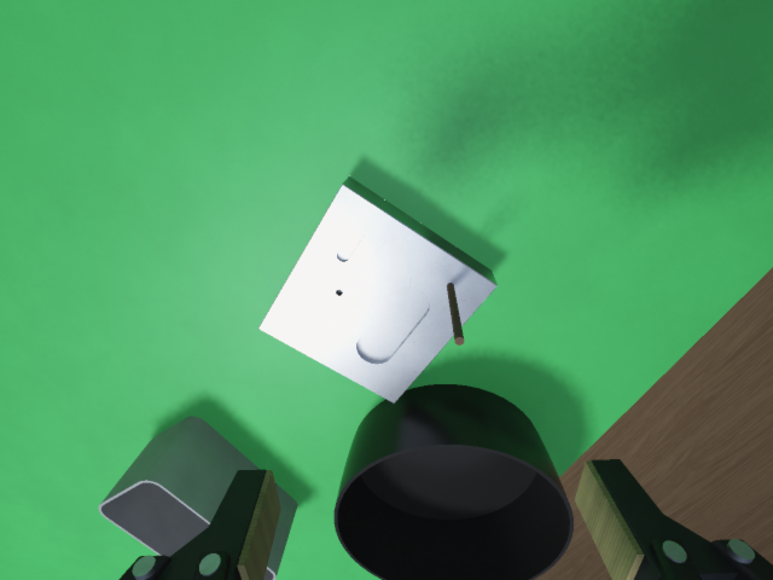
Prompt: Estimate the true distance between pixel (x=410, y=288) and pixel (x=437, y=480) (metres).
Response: 0.17

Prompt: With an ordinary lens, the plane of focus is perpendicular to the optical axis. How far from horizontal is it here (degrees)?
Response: 26

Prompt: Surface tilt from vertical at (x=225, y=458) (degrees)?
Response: 0

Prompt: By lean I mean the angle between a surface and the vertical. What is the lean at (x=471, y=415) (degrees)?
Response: 3

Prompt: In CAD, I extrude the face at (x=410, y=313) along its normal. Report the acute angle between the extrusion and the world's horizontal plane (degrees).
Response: 90

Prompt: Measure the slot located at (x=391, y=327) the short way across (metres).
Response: 0.02

